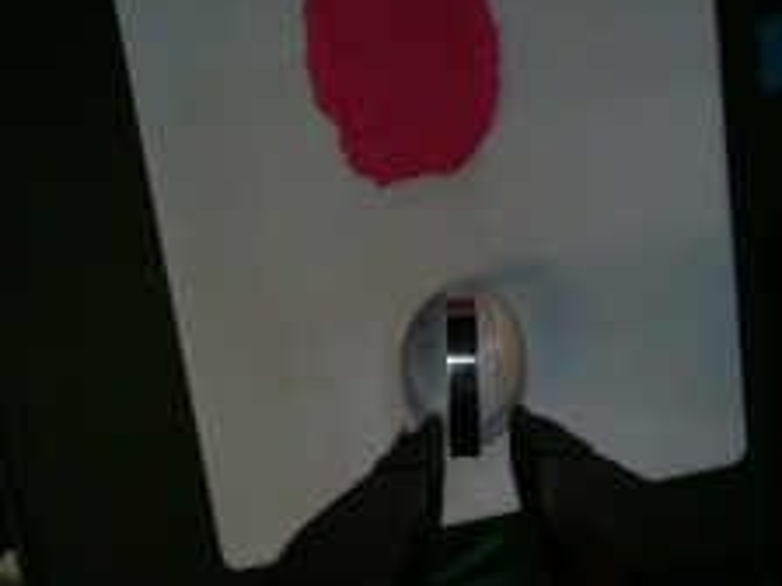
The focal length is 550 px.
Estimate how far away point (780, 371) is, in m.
0.260
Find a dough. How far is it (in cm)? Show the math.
Pixel: (406, 57)
Endpoints: (305, 57), (497, 57)
Span in pixels = 497 − 305 = 192 px
Actual span ≈ 8.7 cm
Distance = focal length × actual span ÷ span in pixels = 550 × 8.7 ÷ 192 = 24.9 cm
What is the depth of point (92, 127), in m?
0.253
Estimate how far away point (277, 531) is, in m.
0.272
